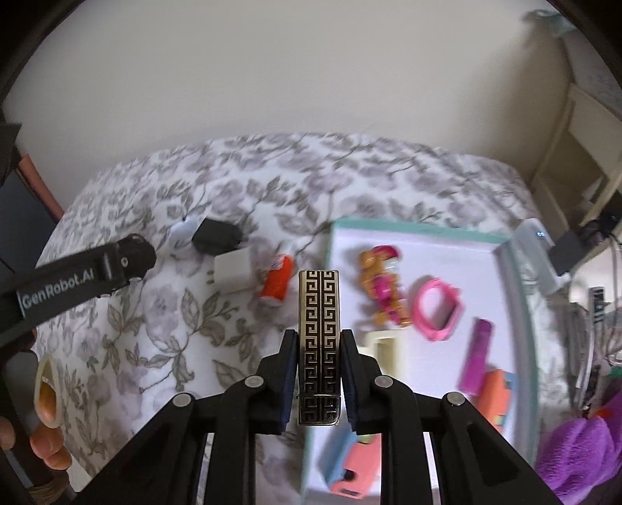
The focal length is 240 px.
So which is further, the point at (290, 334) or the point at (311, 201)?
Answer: point at (311, 201)
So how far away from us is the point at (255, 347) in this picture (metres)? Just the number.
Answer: 0.224
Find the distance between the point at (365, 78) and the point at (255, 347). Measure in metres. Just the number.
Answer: 0.460
